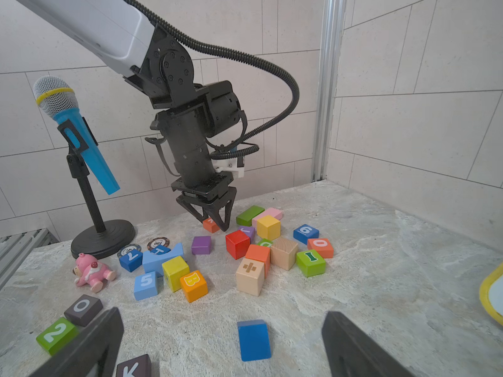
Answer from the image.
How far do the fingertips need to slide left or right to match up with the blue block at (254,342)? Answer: 3.4 centimetres right
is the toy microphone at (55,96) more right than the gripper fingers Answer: nope
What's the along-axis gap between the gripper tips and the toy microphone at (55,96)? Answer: 28.1 centimetres
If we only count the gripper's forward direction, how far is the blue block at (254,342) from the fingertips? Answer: 7.3 centimetres
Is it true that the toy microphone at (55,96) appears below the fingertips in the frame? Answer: nope
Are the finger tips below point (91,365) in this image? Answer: nope
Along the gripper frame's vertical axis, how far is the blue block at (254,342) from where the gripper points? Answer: 13.3 centimetres down
